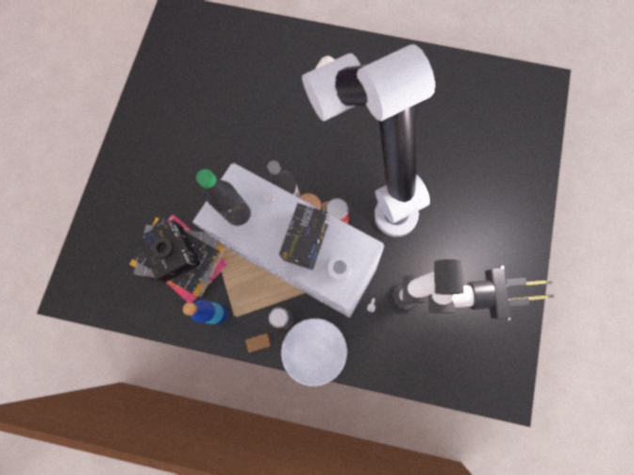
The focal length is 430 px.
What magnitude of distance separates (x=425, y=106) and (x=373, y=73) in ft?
2.392

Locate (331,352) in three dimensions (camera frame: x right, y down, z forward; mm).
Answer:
(44, 339, 1265)

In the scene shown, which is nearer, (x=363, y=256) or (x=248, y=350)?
(x=363, y=256)

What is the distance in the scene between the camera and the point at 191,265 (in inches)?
50.00

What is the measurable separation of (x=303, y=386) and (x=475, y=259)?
101.2 cm

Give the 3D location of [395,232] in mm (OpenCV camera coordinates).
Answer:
(243, -16, 1303)

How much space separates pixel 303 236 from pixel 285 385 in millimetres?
1206

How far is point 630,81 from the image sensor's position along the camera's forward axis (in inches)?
83.26

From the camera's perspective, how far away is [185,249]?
1.244m

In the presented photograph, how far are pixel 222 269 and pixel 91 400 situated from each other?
0.720 metres

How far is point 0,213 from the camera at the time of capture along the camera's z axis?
2.216 m

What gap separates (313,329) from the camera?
1.277 metres

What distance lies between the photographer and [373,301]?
129.2 cm

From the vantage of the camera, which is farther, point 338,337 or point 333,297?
point 338,337

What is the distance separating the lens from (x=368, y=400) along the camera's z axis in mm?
1867

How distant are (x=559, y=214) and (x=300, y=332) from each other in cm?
147.1

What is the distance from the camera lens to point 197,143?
57.63 inches

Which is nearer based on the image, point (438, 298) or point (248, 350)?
point (438, 298)

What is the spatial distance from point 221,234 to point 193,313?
23.9 cm

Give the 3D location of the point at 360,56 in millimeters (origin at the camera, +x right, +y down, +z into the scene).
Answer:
(155, -638, 1495)

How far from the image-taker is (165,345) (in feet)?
6.558
